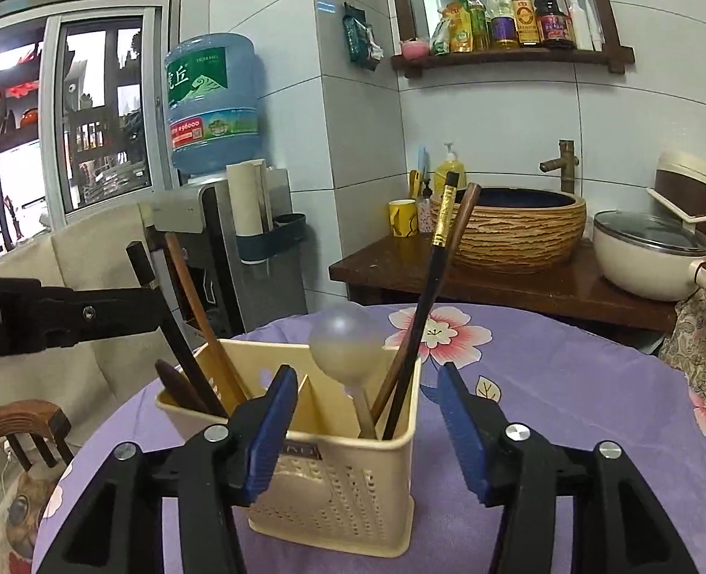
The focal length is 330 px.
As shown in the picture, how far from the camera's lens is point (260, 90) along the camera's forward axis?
2.670 ft

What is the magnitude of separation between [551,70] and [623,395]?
915 mm

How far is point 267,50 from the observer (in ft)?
2.431

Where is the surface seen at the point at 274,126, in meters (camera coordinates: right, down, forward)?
(-0.226, -0.453, 0.835)

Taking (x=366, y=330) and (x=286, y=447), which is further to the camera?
(x=366, y=330)

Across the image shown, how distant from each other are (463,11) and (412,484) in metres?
1.110

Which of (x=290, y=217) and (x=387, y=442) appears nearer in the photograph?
(x=387, y=442)

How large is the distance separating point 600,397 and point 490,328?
0.205m

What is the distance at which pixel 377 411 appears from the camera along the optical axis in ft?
0.587

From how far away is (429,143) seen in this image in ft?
3.305

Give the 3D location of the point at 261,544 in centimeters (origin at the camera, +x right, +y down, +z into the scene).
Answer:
(-7.8, 21.0, 20.0)

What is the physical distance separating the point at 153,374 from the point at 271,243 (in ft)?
2.096

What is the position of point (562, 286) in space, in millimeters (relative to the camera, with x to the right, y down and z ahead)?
(409, -1, 551)

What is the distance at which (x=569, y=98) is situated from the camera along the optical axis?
2.260 ft

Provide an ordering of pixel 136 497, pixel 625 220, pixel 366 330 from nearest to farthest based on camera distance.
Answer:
pixel 136 497 → pixel 366 330 → pixel 625 220

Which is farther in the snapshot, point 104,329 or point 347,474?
point 347,474

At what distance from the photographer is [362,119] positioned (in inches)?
33.61

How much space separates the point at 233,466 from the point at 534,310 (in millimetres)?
605

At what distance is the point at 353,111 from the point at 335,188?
0.238 m

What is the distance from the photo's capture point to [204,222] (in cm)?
69.3

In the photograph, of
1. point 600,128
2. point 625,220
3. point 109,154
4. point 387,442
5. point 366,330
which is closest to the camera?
point 387,442

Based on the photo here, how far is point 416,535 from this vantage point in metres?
0.200

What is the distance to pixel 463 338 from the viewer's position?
1.465 ft
